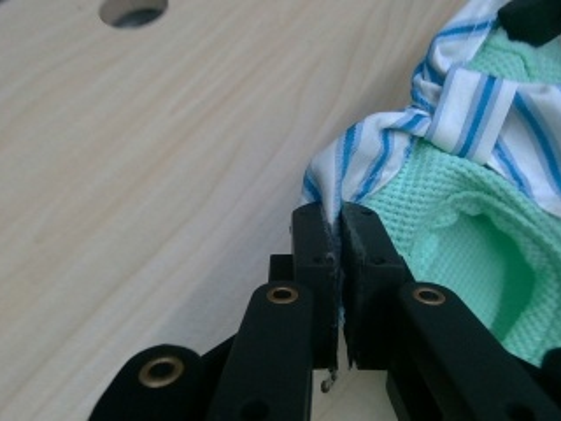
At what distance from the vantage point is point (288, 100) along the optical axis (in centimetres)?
23.5

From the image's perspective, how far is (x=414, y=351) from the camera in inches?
2.40

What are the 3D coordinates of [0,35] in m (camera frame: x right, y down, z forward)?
(-0.194, -0.122, 0.273)

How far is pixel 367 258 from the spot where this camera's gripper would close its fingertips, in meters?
0.037

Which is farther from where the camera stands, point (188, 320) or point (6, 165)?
point (6, 165)

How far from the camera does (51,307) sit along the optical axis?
0.180 m

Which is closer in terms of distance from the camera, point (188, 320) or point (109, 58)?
point (188, 320)

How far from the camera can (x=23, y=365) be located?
0.553ft

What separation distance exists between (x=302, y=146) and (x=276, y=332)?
16.7 centimetres

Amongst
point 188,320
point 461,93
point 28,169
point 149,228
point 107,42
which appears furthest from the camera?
point 107,42

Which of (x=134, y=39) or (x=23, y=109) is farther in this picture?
(x=134, y=39)

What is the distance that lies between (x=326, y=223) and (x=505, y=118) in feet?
0.210

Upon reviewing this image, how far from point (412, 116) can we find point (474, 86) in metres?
0.018

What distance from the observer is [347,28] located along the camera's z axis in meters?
0.265

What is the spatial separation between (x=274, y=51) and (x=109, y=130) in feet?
0.384

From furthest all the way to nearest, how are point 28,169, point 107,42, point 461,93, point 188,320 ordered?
point 107,42, point 28,169, point 188,320, point 461,93

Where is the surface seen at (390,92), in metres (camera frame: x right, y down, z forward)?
(0.069, -0.075, 0.237)

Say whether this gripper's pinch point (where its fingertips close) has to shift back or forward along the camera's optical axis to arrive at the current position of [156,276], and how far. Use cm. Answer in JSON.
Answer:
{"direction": "forward", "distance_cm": 7.2}

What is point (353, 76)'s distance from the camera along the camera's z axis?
0.243 meters

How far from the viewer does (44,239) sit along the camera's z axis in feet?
0.646

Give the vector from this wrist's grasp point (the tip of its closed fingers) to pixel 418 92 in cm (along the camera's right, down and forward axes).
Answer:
(2.9, -4.5, 0.6)

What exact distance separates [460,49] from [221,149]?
0.139 metres

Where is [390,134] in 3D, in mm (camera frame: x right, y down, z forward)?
(33, -23, 113)

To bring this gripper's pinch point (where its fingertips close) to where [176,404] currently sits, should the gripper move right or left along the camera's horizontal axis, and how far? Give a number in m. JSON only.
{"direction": "left", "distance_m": 0.029}

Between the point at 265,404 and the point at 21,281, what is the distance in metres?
0.184

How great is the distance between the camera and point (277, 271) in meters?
0.088

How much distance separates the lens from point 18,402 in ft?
0.531
